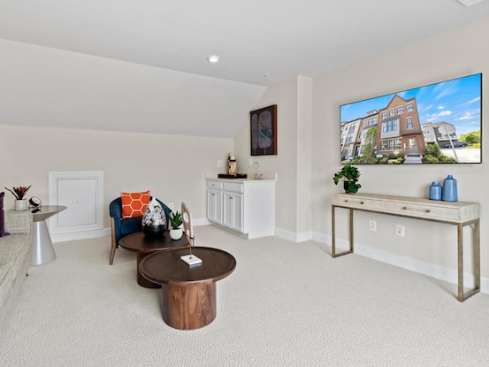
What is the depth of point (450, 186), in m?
2.64
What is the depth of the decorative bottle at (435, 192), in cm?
273.4
